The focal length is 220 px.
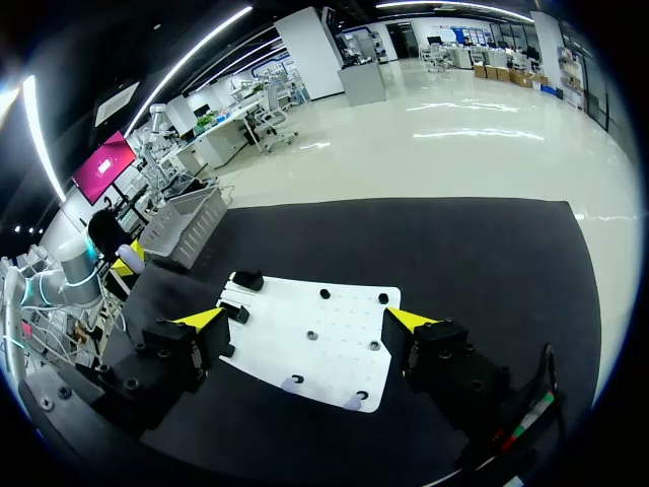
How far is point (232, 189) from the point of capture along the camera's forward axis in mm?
2659

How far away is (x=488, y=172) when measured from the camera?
1220 mm

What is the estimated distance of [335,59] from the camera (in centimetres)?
351.9

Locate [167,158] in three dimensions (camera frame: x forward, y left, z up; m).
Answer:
(3.493, 2.982, 1.614)

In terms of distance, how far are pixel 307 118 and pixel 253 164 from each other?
62.83 inches

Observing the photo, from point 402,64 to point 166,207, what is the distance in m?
7.09

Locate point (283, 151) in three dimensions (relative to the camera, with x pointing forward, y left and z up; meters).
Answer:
(2.885, 0.411, 1.217)

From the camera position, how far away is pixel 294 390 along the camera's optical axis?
0.21 m

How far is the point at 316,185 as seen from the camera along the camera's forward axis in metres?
1.96

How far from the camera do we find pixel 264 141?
11.298ft

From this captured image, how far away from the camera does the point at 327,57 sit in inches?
138.28

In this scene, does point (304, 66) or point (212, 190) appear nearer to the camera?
point (212, 190)

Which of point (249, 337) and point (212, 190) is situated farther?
point (212, 190)

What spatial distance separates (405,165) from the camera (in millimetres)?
1665

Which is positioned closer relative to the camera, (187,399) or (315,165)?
(187,399)

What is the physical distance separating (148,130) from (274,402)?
10.671ft

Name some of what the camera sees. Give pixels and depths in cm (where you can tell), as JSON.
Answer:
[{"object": "box", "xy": [185, 224]}, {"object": "board", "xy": [335, 318], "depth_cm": 26.4}]

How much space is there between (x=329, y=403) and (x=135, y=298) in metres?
0.65
